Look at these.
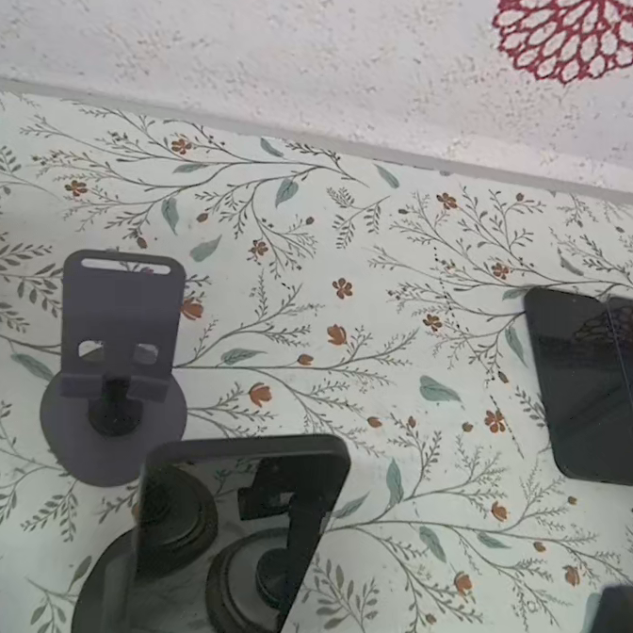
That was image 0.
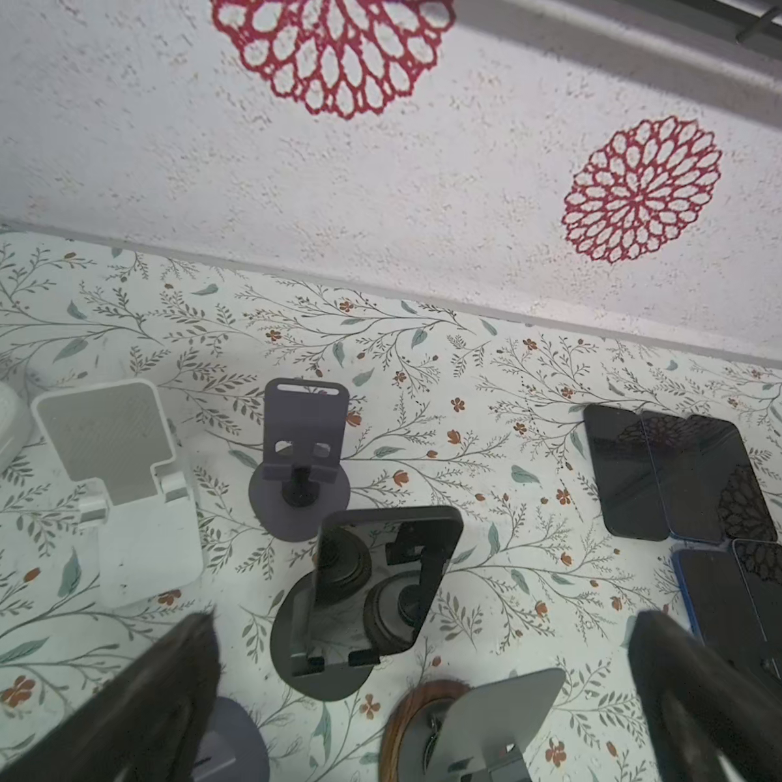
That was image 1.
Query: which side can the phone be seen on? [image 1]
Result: right
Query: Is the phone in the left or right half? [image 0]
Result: right
